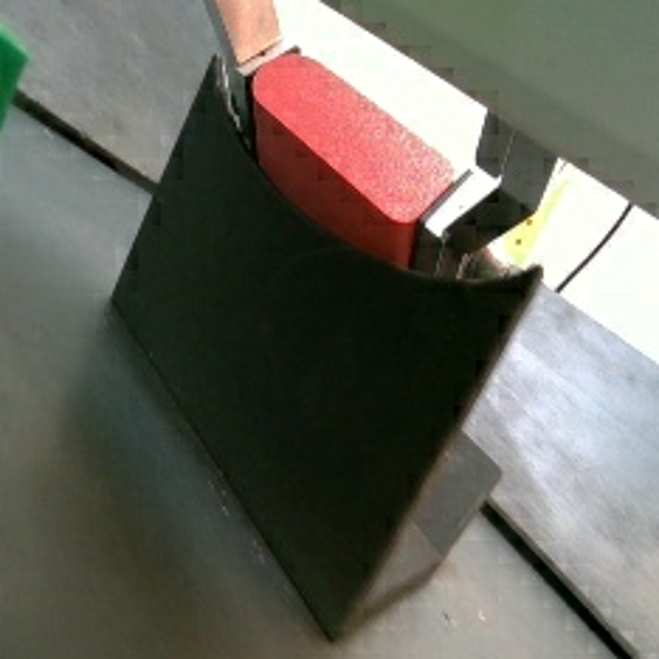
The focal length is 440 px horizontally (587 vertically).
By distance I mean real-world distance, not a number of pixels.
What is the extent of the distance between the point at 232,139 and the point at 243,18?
60 mm

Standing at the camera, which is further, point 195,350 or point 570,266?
point 570,266

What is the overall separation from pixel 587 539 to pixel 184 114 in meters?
0.415

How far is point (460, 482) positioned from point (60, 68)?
33.7cm

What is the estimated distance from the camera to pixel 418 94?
623mm

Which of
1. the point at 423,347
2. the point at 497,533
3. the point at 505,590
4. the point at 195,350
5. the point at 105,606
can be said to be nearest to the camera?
the point at 105,606

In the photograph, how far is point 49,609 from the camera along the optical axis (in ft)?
0.198

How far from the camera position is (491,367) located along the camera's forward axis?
3.68 inches

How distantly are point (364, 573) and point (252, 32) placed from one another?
0.523 feet

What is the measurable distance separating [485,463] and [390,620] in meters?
0.082

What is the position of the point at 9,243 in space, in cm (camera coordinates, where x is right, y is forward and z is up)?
(-10.2, 13.6, 2.1)

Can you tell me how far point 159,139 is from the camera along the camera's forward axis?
0.384m

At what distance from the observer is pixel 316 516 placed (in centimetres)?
10.6

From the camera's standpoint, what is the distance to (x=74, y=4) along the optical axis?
1.070 feet

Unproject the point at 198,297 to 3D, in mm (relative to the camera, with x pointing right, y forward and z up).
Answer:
(-41, 136, 8)

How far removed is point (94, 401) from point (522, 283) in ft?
0.326

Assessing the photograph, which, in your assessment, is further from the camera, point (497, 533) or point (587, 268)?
point (587, 268)

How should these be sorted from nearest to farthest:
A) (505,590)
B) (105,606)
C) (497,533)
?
(105,606), (505,590), (497,533)

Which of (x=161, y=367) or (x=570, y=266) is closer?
(x=161, y=367)

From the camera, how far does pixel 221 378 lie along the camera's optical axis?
0.416ft

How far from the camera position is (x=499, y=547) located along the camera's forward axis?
258mm

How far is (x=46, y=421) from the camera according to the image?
88 millimetres

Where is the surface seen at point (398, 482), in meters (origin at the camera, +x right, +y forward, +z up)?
(0.015, 0.098, -0.026)
